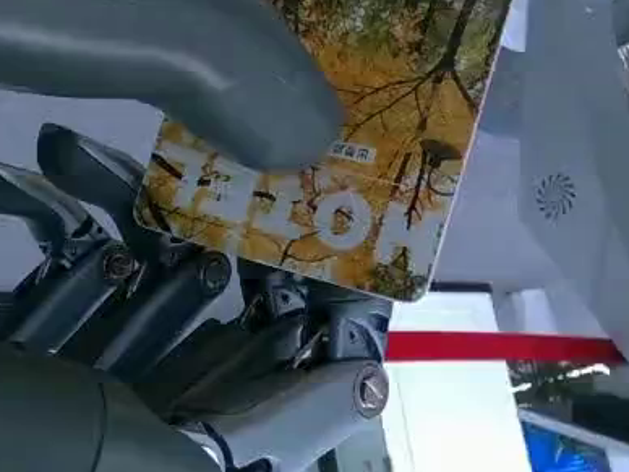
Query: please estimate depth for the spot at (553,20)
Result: 1.41 metres
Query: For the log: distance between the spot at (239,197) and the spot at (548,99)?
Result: 1.38 metres
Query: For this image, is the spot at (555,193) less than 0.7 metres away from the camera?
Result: nope
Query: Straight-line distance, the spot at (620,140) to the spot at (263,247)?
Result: 1.39 metres
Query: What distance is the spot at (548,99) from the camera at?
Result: 1.39 metres
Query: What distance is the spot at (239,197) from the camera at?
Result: 0.12 metres
